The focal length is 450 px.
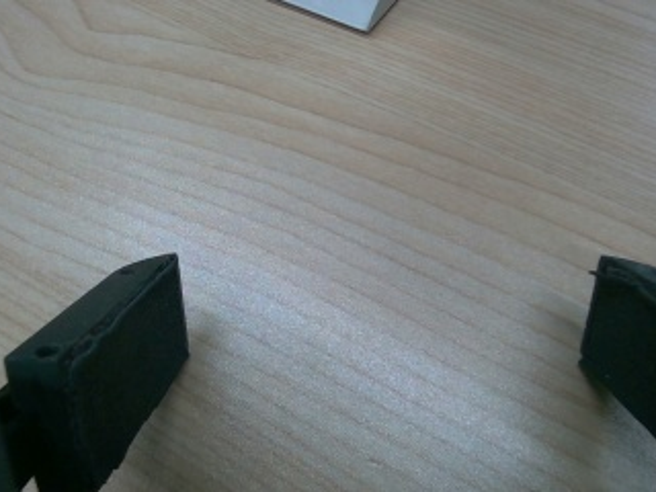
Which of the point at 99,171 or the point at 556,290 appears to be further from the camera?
the point at 99,171

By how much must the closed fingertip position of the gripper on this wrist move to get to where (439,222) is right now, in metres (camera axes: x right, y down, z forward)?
(0.016, -0.012, 0.002)

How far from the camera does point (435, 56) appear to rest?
0.140 metres

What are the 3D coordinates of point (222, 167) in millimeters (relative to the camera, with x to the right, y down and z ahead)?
(-29, -22, 124)

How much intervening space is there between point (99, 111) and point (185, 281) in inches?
2.55

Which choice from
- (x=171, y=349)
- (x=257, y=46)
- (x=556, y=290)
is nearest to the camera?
(x=171, y=349)

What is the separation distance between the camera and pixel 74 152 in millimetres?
128

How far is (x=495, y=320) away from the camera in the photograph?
0.102 meters

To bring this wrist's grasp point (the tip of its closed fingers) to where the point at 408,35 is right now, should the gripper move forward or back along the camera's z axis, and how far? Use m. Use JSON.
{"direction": "forward", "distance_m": 0.032}

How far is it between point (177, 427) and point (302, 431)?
0.026m

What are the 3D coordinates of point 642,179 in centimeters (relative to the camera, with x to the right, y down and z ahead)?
(8.5, -1.8, 11.7)

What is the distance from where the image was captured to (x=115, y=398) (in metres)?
0.066

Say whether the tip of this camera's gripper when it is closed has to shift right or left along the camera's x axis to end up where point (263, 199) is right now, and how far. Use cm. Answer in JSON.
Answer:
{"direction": "left", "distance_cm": 3.0}

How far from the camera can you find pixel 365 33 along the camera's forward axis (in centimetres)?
14.6

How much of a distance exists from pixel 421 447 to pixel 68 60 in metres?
0.154

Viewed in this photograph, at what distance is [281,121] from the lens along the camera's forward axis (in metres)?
0.130

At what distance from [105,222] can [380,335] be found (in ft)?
0.251

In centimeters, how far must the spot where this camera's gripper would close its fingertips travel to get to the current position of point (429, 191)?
2.6

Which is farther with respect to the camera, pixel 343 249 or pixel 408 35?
pixel 408 35

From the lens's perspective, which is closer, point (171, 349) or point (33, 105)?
point (171, 349)

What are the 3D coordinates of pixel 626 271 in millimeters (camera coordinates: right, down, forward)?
(51, 4, 74)

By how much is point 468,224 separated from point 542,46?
7.3cm

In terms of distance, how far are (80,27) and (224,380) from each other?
0.432ft

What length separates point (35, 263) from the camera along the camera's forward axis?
0.113 metres

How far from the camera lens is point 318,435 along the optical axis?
9.3cm

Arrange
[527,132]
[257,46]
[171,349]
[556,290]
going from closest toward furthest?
[171,349] → [556,290] → [527,132] → [257,46]

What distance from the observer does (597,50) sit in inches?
5.45
